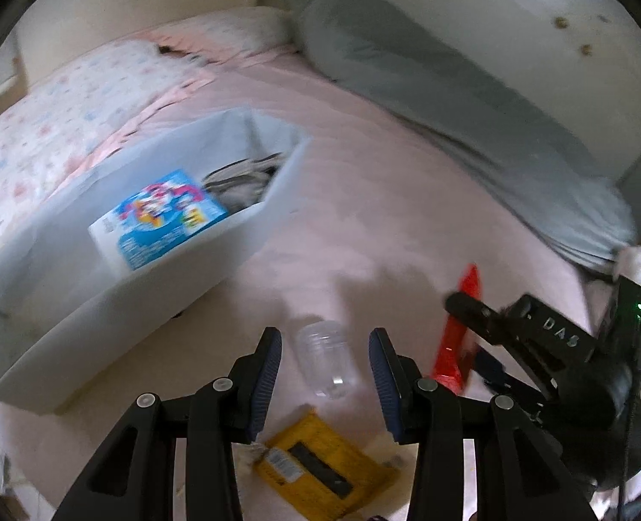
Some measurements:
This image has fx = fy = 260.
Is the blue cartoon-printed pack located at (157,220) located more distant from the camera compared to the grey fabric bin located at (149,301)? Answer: Yes.
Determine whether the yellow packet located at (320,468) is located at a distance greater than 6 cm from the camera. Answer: Yes.
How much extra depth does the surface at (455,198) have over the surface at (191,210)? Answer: Along the viewing axis, the surface at (455,198) lies beyond the surface at (191,210) by 21.7 cm.
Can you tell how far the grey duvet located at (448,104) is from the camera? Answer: The distance between the lens and the grey duvet located at (448,104) is 44.2 cm.
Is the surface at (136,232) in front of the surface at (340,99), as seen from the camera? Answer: Yes.
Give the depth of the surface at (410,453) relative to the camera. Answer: The camera sees the surface at (410,453) at a depth of 17.7 cm.
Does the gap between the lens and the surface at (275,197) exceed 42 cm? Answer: No.
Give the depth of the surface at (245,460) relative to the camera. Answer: The depth of the surface at (245,460) is 14.9 cm.
